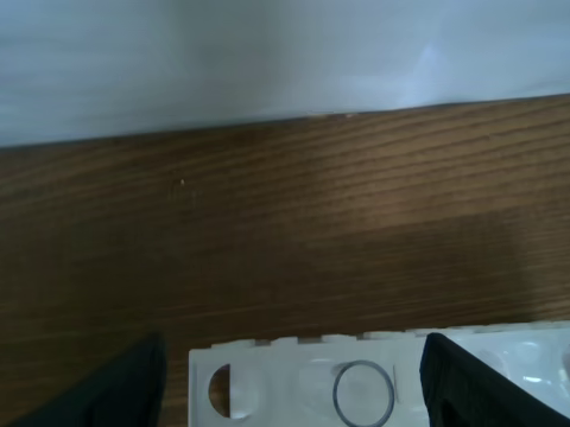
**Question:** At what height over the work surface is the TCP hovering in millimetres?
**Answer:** 126

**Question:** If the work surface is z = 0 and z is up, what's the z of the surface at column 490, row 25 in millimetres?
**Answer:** 69

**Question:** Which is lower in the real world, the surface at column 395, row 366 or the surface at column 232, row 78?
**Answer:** surface at column 232, row 78

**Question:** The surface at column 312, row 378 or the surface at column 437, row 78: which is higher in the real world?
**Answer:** surface at column 312, row 378

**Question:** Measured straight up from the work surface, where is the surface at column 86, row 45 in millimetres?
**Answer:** 79

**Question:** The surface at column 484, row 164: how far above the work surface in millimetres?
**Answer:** 0

